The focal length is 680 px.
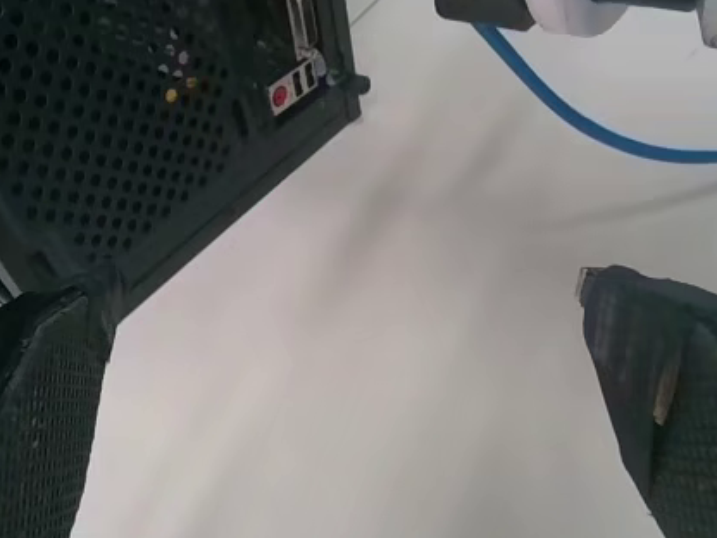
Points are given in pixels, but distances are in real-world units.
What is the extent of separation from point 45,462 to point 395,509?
0.145 meters

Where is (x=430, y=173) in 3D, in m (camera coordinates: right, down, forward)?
(0.031, -0.043, 0.302)

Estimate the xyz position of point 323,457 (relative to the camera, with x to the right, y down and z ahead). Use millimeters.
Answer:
(-11, 59, 215)

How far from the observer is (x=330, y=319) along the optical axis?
25.4 cm

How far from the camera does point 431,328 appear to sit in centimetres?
24.4

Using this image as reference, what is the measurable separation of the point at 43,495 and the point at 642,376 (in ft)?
0.233

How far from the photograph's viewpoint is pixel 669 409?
0.268 ft

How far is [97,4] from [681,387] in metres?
0.196

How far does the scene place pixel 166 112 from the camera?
0.243 m

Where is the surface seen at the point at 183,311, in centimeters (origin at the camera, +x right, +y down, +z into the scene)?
(-7.0, 1.7, 26.6)

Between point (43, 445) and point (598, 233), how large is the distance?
22.9cm

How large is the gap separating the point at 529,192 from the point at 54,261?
0.613 ft

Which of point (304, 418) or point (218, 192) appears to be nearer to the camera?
point (304, 418)

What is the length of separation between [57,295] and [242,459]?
5.81 inches

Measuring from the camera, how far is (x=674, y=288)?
0.088 meters

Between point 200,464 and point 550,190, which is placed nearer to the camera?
point 200,464

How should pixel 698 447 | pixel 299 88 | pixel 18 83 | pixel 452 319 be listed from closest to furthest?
pixel 698 447, pixel 18 83, pixel 452 319, pixel 299 88

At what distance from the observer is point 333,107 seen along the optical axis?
1.042ft

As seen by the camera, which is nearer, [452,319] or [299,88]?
[452,319]

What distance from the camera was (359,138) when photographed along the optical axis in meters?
0.324

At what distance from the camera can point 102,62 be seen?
21.2 cm

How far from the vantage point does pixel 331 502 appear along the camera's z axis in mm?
205

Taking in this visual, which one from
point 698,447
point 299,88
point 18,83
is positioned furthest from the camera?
point 299,88
